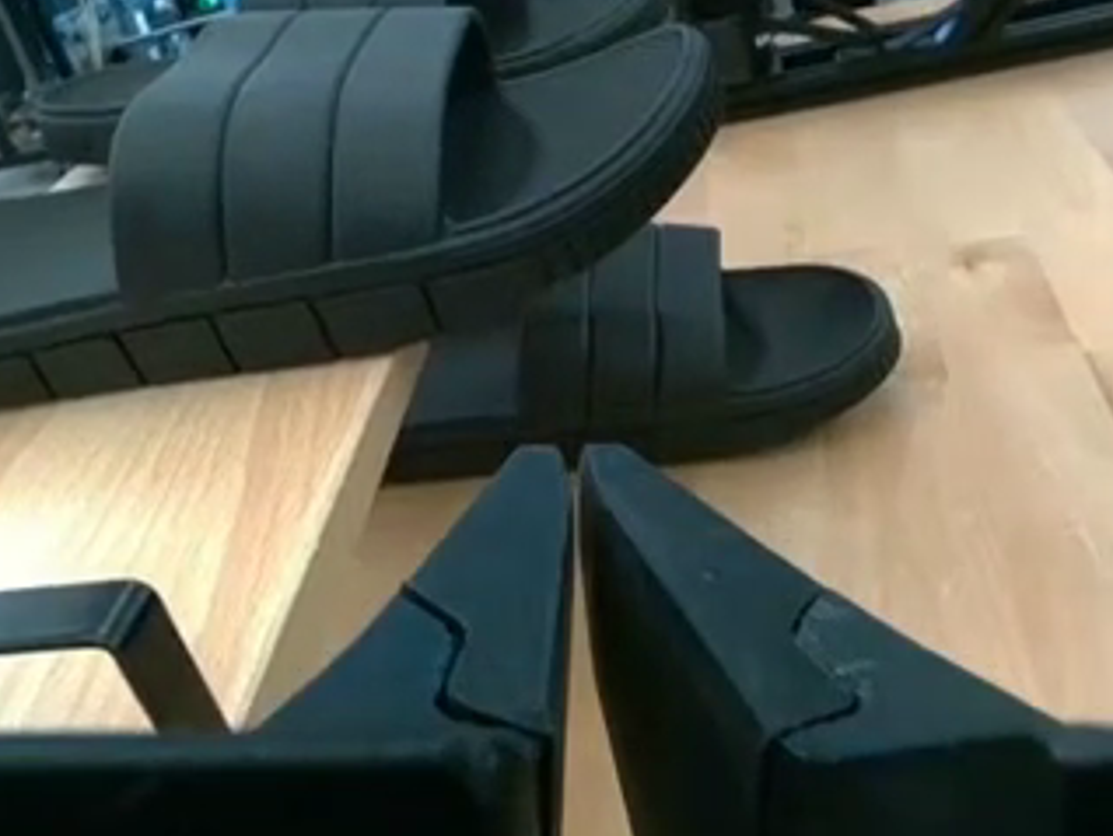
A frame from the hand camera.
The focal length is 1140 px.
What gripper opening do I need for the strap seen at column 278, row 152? about 7.6 cm
